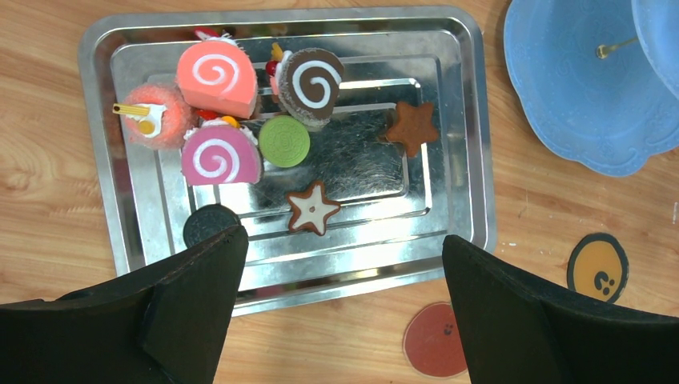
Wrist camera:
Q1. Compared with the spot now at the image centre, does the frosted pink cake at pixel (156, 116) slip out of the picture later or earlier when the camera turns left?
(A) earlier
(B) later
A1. B

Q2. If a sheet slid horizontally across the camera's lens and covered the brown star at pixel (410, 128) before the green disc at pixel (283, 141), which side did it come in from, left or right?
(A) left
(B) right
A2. B

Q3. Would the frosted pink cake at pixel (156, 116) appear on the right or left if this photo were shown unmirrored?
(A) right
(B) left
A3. B

